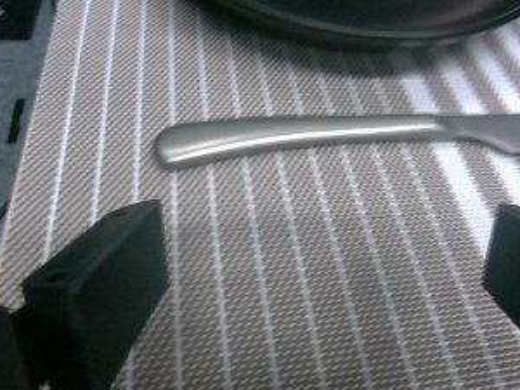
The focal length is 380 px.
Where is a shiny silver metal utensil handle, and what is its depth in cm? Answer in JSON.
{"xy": [195, 143], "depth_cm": 14.0}
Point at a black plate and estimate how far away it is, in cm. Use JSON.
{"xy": [451, 16], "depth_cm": 17.5}
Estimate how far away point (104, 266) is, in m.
0.07
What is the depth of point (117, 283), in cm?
7.2
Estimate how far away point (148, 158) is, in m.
0.14
